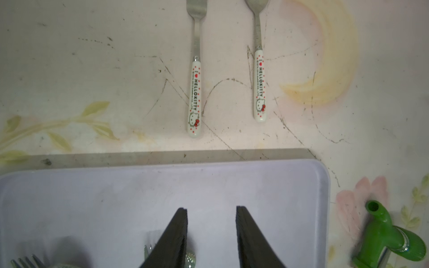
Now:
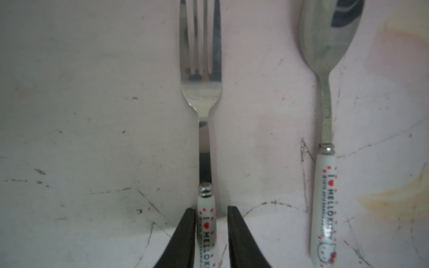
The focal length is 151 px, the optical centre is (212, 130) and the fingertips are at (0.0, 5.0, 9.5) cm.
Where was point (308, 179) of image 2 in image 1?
[251, 69]
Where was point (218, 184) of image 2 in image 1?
[203, 63]
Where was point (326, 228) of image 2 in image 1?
[259, 90]
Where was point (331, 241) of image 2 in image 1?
[262, 97]
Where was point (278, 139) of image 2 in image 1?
[235, 43]
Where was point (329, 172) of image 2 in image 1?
[259, 58]
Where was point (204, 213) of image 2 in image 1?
[195, 68]
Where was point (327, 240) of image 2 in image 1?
[260, 97]
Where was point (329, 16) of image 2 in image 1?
out of view
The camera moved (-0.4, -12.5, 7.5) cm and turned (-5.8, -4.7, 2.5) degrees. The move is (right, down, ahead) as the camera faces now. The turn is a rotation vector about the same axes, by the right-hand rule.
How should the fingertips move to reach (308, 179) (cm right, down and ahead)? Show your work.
Match in image 1: (251, 69)
Lens distortion: small, but non-square pixels can throw off triangulation
Depth by eye ≈ 10.3 cm
Right of the camera ≈ 6.6 cm
Down from the camera ≈ 3.1 cm
From the fingertips = (right, down, depth) - fingertips = (6.6, 3.1, 10.3) - (0.0, 5.0, 9.5) = (6.6, -1.9, 0.8) cm
If I closed now, would that point be between the fingertips? no
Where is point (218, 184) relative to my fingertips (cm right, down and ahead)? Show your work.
Match in image 1: (203, 63)
Lens distortion: small, but non-square pixels can throw off triangulation
Depth by eye ≈ 9.7 cm
Right of the camera ≈ 0.4 cm
Down from the camera ≈ 3.2 cm
From the fingertips = (right, down, depth) - fingertips = (0.4, 3.2, 9.7) - (0.0, 5.0, 9.5) = (0.4, -1.8, 0.2) cm
If I closed now, would that point be between the fingertips? maybe
